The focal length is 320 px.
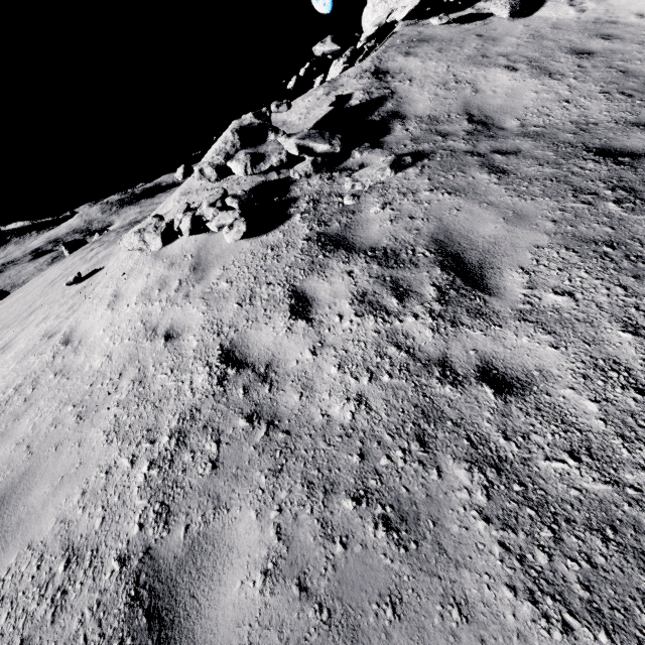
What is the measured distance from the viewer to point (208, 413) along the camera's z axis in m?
3.43

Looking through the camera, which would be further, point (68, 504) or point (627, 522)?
point (68, 504)

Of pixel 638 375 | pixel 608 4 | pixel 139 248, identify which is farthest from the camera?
pixel 608 4

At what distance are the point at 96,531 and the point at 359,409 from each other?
2574mm

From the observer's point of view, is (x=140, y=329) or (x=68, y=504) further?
(x=140, y=329)

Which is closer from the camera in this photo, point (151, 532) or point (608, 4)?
point (151, 532)

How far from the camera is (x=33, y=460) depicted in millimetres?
3879

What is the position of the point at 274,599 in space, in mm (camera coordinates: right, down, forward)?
(-312, 1804, 2104)

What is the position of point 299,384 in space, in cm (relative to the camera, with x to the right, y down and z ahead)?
(-24, 64, 334)

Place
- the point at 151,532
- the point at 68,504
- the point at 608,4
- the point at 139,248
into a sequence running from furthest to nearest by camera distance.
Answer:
the point at 608,4 → the point at 139,248 → the point at 68,504 → the point at 151,532

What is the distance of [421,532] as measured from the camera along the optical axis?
2.17m

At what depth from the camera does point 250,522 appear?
2498 mm

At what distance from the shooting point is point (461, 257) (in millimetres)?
3738

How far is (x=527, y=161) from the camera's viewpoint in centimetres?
477

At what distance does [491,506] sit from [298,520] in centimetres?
136

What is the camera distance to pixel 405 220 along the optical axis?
4.50 meters

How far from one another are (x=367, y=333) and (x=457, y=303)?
0.97 m

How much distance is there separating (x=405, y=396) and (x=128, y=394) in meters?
3.48

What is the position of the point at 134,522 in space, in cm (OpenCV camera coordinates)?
(-164, 174, 281)

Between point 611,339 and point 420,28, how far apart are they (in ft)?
38.9

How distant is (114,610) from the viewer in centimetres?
236

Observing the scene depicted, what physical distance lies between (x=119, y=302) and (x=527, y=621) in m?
6.67

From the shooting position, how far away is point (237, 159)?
6.33m
